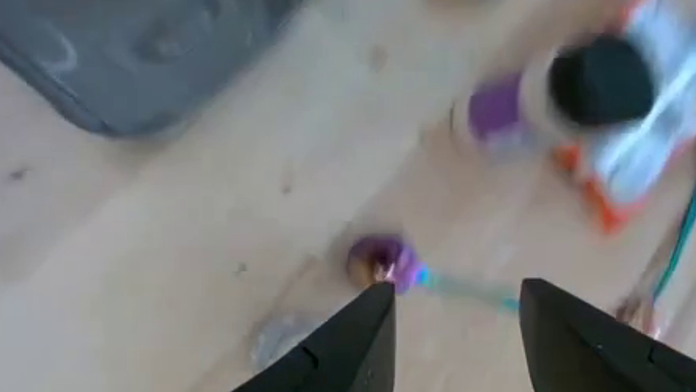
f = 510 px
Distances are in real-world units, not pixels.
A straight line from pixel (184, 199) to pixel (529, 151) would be 206 mm long.
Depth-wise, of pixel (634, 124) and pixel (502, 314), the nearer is pixel (634, 124).
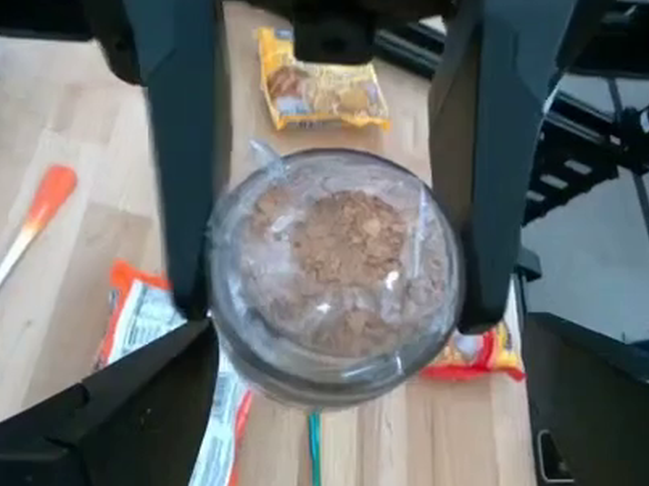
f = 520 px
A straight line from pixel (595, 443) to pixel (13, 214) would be 380 mm long.
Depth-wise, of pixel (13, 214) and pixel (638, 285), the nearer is pixel (13, 214).
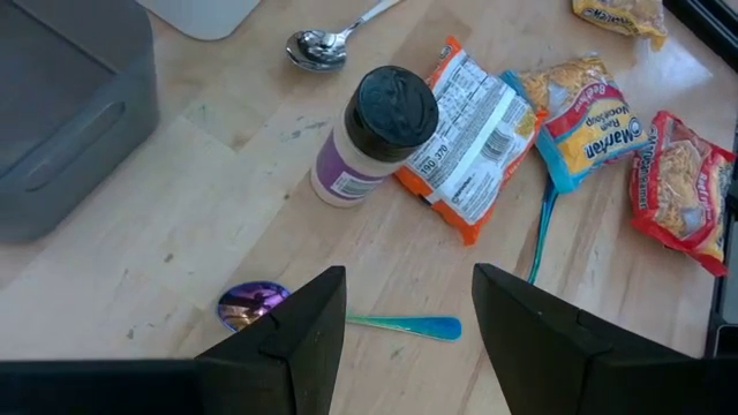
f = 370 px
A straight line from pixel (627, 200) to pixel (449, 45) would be 248 mm long.
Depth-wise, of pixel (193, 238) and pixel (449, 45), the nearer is pixel (193, 238).
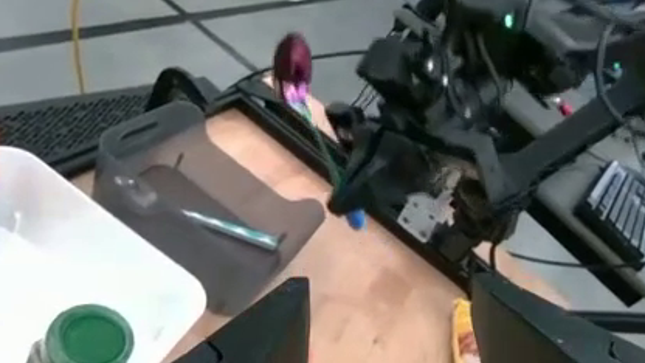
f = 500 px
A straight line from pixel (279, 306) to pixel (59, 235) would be 365 mm long.
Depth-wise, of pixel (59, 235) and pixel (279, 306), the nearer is pixel (279, 306).
